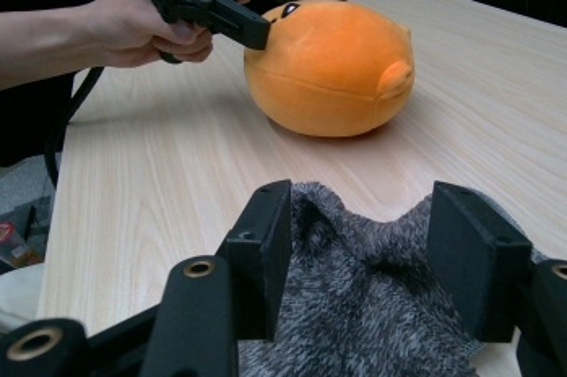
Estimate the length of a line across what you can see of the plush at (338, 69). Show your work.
Physical size: about 13.5 cm
Opposite edges: (244, 69), (413, 69)
Apparent size = 413 - 244 = 169 px
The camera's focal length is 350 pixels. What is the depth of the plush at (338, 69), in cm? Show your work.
Depth = focal length * physical size / apparent size = 350 * 13.5 / 169 = 28.0 cm
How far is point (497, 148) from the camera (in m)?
0.29
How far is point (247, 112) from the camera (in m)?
0.37
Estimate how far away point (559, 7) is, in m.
1.34
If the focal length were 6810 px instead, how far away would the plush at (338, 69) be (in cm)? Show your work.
Depth = focal length * physical size / apparent size = 6810 * 13.5 / 169 = 544.0 cm
